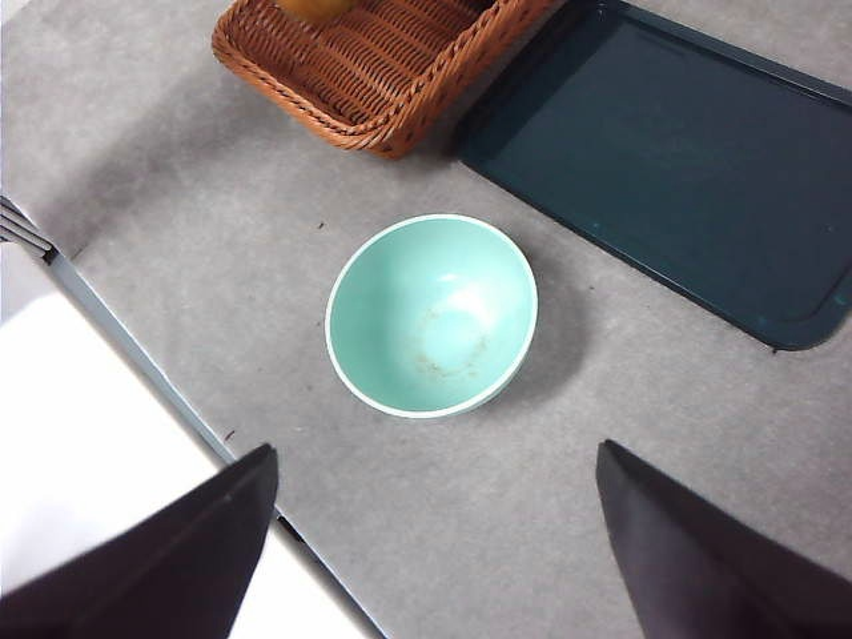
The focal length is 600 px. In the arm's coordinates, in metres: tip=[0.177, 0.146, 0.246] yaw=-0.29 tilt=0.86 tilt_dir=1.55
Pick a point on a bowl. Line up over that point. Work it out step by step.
Bowl: at (433, 316)
Where the gripper would land: (556, 552)
Error right in the picture ~ -0.065 m
Error up in the picture ~ 0.140 m
Picture right, in the arm's axes = (cos(yaw), sin(yaw)) = (cos(-0.29), sin(-0.29)) = (0.958, -0.286)
Picture up, in the arm's axes = (-sin(yaw), cos(yaw)) = (0.286, 0.958)
Move = error right * picture right + error up * picture up = -0.065 * (0.958, -0.286) + 0.140 * (0.286, 0.958) = (-0.022, 0.153) m
Target = tip + move = (0.177, 0.146) + (-0.022, 0.153) = (0.155, 0.299) m
Distance to move = sqrt((-0.022)**2 + 0.153**2) = 0.155 m
Lined up already (within 0.02 m)? 0.155 >= 0.02, so no
